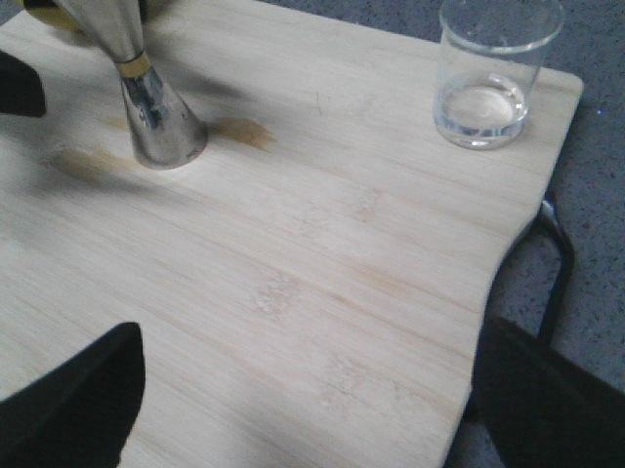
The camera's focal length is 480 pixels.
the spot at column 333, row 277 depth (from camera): 20.4 cm
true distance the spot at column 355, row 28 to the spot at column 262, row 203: 14.3 cm
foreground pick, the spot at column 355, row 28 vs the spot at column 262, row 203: The spot at column 262, row 203
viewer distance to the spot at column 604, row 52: 29.7 cm
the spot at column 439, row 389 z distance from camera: 17.4 cm
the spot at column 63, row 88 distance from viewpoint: 29.6 cm
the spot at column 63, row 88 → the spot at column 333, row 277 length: 21.5 cm
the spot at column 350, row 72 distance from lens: 27.9 cm
